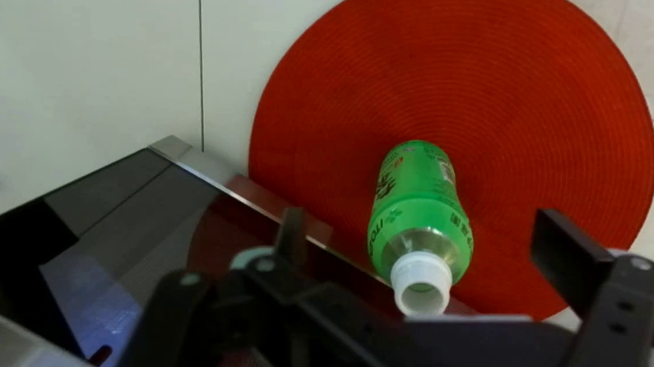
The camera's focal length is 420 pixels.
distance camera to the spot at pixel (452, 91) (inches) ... 14.9
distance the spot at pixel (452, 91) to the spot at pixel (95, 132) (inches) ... 14.4
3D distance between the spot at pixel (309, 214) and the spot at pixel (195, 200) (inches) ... 4.6
